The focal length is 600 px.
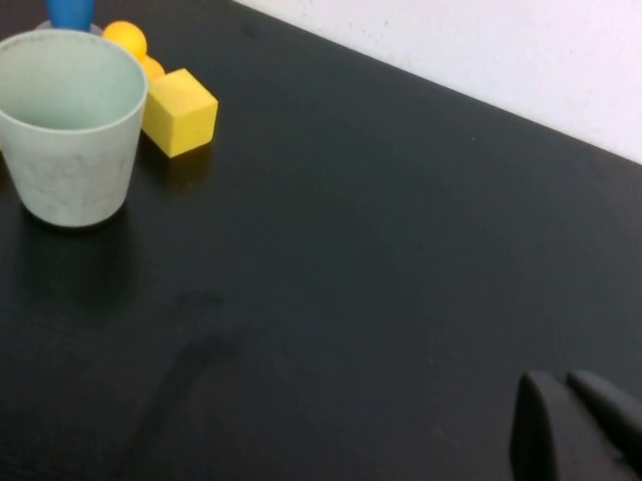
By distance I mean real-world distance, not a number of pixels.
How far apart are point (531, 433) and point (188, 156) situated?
353 mm

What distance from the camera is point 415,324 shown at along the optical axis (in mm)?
386

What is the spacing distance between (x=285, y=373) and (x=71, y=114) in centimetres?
20.4

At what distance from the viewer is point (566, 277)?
0.450 meters

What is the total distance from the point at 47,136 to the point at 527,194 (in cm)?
36.3

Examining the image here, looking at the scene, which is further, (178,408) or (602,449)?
(178,408)

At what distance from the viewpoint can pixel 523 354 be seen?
395 mm

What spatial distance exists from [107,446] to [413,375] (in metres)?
0.174

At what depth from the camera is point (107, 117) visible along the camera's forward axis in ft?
1.215

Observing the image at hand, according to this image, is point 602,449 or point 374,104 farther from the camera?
point 374,104

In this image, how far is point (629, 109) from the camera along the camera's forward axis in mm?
564

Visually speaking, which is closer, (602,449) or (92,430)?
(602,449)

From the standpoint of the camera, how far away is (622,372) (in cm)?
40.9

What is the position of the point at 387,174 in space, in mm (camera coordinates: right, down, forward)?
(57, -56, 464)

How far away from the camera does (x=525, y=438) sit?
10.8 cm

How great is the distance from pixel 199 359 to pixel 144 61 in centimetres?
23.7

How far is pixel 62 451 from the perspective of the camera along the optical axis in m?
0.287

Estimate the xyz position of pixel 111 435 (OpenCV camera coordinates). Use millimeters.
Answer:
(-98, 92, 297)

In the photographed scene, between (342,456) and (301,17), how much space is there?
1.348 feet

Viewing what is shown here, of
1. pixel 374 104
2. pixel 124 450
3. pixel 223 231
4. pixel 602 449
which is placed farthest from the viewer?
pixel 374 104

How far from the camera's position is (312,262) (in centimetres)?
39.3

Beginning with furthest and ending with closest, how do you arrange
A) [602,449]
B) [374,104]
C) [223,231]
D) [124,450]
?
[374,104], [223,231], [124,450], [602,449]

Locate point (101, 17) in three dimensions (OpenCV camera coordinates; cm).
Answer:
(-16.7, -18.2, 48.3)
